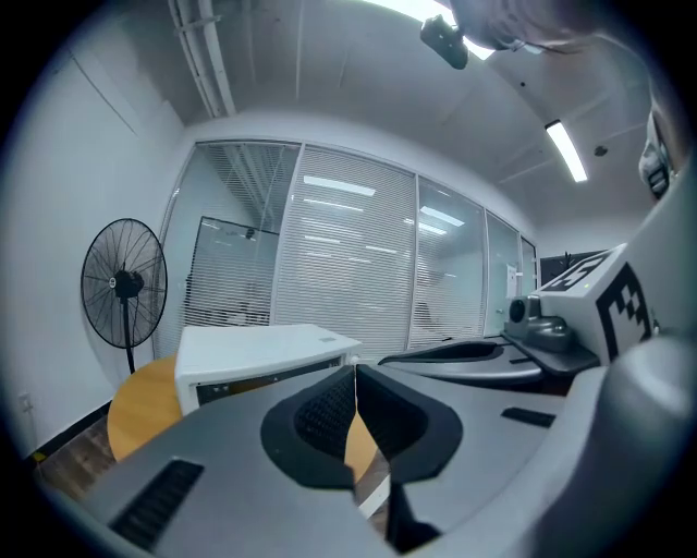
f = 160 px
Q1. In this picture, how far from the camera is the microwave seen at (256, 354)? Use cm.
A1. 27.4 centimeters

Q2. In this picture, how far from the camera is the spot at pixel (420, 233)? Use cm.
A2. 139.6 centimeters

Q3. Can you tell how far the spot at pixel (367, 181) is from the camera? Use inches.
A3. 50.5 inches

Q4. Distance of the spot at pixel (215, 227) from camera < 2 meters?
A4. yes

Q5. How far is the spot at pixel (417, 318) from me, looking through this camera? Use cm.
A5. 134.2 centimeters

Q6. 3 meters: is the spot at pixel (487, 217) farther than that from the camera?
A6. no

